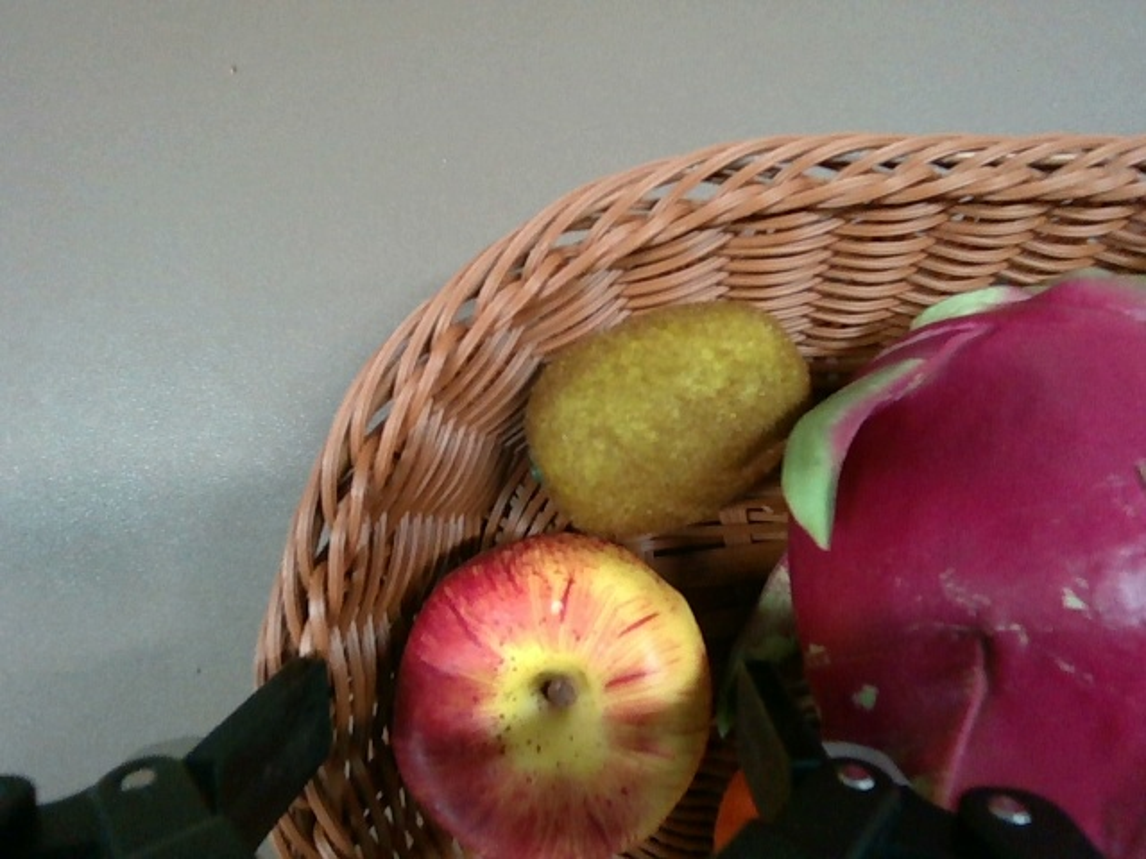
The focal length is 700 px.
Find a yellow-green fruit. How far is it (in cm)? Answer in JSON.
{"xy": [667, 412], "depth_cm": 14.7}
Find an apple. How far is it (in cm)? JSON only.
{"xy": [550, 693], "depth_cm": 14.6}
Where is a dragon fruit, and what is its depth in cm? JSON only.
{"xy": [1003, 575], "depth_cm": 11.2}
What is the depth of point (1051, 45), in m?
0.22
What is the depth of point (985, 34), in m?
0.22
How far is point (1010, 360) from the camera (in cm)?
12.9
